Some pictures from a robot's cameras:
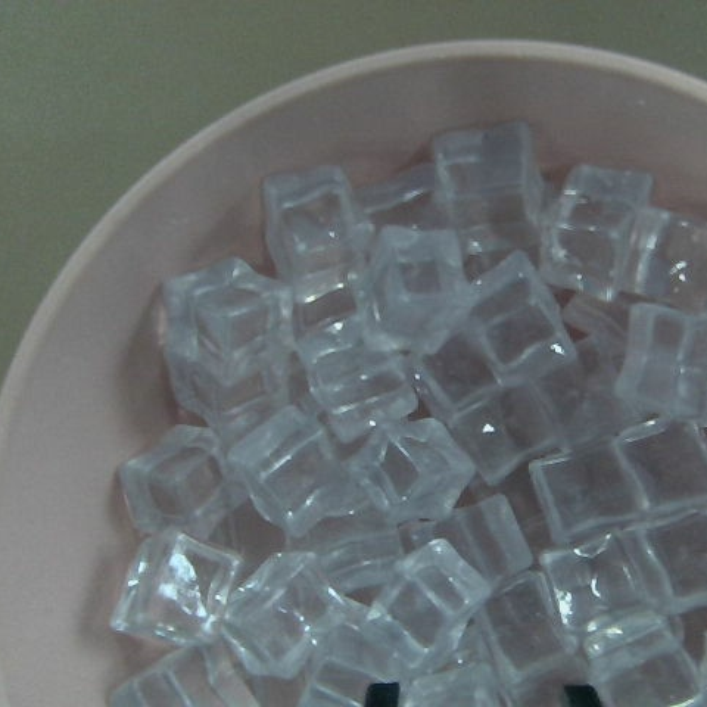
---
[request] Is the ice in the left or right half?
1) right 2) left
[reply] 2
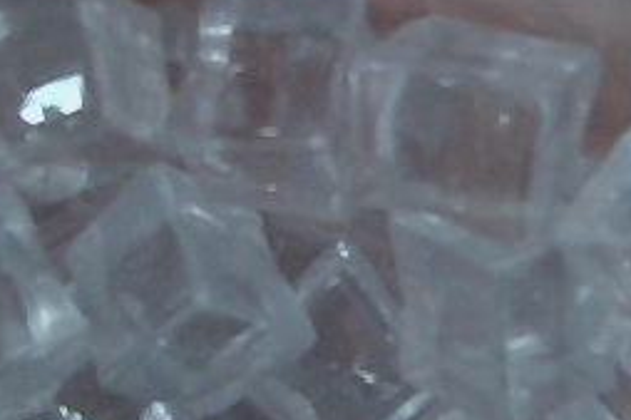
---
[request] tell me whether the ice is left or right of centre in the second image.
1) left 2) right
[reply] 1
